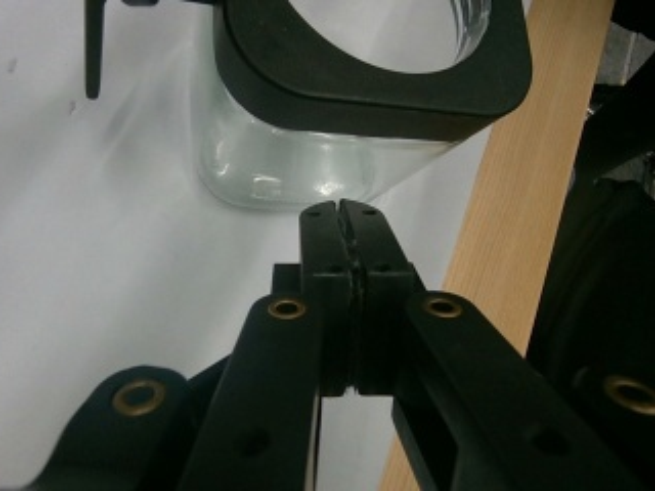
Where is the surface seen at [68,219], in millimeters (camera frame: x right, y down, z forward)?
(-83, -8, 138)

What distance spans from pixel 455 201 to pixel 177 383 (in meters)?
0.16

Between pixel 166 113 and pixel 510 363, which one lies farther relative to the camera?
pixel 166 113

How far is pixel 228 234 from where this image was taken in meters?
0.16

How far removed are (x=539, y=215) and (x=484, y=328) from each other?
18.7cm

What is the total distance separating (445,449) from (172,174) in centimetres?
12.5

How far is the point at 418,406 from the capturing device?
0.08 m

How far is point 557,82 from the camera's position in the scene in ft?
0.86

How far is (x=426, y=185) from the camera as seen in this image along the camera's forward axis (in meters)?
0.19

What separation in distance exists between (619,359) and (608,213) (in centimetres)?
10.4

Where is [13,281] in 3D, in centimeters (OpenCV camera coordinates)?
(-9.5, 1.1, 12.8)

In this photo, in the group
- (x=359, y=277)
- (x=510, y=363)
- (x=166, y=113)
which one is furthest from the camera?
(x=166, y=113)

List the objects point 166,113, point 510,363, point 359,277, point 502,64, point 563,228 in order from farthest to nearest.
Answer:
point 563,228
point 166,113
point 502,64
point 359,277
point 510,363

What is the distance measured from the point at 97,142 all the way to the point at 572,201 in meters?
0.28

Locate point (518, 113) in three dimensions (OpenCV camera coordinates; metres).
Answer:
(0.103, -0.072, 0.245)

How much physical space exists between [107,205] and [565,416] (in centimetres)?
13.9

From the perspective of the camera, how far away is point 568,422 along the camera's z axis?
53 millimetres

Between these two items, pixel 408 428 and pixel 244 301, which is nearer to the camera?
pixel 408 428

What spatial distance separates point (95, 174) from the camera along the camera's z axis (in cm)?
14.4

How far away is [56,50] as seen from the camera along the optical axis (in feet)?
0.48

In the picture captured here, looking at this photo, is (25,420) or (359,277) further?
(25,420)

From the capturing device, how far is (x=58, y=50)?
148mm

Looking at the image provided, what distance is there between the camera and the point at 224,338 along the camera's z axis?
0.486 ft
